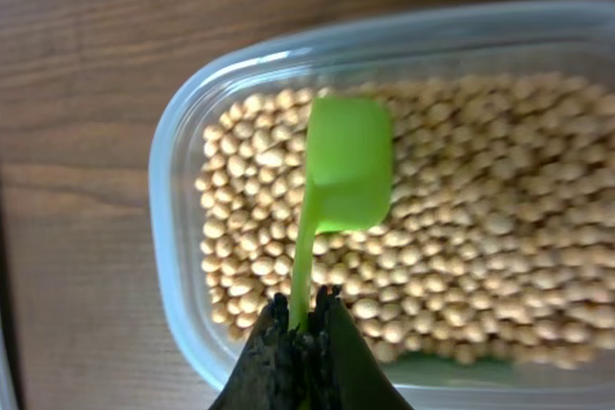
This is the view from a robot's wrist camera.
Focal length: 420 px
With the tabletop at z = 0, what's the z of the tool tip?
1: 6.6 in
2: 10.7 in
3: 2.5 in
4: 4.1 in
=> 4
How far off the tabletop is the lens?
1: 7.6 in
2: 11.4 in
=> 1
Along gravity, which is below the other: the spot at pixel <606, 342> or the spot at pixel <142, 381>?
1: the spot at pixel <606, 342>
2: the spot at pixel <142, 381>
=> 2
